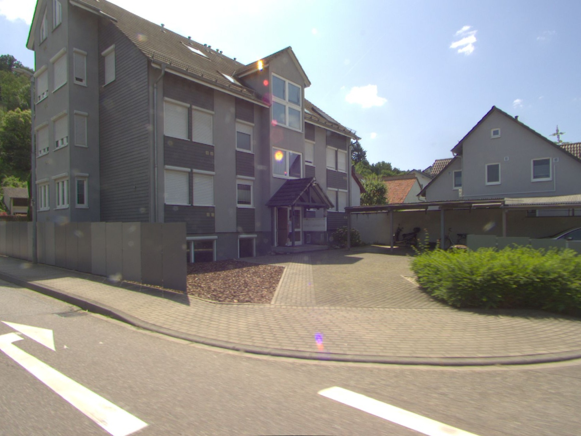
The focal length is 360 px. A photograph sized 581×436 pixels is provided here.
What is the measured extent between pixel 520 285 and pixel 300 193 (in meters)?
11.7

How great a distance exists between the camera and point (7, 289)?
342 inches

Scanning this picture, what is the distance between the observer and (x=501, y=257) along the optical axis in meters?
7.90

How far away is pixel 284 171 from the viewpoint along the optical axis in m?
18.9

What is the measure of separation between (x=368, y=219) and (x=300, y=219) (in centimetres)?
648

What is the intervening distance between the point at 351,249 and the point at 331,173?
5581 mm

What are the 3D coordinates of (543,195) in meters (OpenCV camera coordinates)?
(15.89, -1.34, 22.24)

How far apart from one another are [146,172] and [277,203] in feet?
20.1

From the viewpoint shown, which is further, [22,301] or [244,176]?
[244,176]

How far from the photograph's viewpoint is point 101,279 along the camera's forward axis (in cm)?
929

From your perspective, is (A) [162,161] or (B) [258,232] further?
(B) [258,232]

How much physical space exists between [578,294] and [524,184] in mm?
19934

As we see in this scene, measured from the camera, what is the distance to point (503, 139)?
2372 centimetres

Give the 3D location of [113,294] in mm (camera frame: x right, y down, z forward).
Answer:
(-3735, 1552, 7554)

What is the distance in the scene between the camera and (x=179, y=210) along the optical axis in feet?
48.2

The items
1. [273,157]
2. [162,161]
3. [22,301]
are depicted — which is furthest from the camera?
[273,157]

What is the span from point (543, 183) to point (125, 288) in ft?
80.2

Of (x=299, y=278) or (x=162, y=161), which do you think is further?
(x=162, y=161)

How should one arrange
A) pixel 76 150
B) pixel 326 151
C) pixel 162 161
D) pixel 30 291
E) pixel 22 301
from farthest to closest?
pixel 326 151, pixel 76 150, pixel 162 161, pixel 30 291, pixel 22 301

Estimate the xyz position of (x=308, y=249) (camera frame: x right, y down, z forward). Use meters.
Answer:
(0.92, 1.52, 17.92)

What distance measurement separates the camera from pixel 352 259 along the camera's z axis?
583 inches

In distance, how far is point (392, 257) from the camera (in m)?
16.0

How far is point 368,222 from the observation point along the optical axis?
24.3 m
